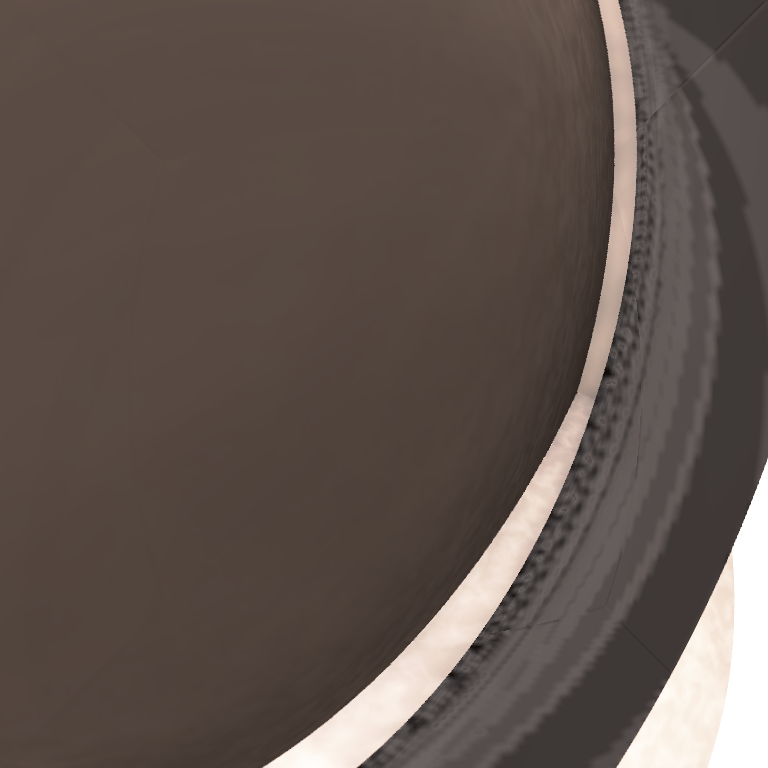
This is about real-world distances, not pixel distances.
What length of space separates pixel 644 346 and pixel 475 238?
9.5 cm

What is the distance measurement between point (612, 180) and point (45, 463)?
1216 millimetres

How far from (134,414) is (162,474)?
1.7 centimetres

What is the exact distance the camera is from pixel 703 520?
0.040 ft

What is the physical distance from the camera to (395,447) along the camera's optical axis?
143mm

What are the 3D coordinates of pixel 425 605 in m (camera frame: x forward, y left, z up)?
(0.338, -0.051, -0.273)

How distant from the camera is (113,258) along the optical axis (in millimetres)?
43

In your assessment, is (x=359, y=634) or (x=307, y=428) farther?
(x=359, y=634)

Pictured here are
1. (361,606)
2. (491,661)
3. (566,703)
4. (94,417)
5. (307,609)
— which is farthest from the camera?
(361,606)

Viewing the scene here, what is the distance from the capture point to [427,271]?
4.67 inches

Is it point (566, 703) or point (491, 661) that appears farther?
point (491, 661)

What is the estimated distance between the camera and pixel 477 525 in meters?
0.369

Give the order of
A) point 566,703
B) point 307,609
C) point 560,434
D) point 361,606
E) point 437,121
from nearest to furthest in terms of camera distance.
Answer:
point 566,703, point 437,121, point 307,609, point 361,606, point 560,434

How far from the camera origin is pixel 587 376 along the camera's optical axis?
42.34 inches

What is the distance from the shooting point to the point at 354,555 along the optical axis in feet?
0.487

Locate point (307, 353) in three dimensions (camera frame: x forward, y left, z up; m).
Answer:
(0.088, 0.021, 0.008)

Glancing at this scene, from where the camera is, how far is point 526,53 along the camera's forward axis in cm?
12.4

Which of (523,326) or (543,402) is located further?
(543,402)

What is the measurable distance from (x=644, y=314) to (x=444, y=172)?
90mm

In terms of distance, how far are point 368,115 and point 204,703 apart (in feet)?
0.838

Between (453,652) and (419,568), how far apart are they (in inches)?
11.84

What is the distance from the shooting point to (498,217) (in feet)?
0.498

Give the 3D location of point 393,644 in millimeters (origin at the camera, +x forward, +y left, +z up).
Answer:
(310, -12, -316)
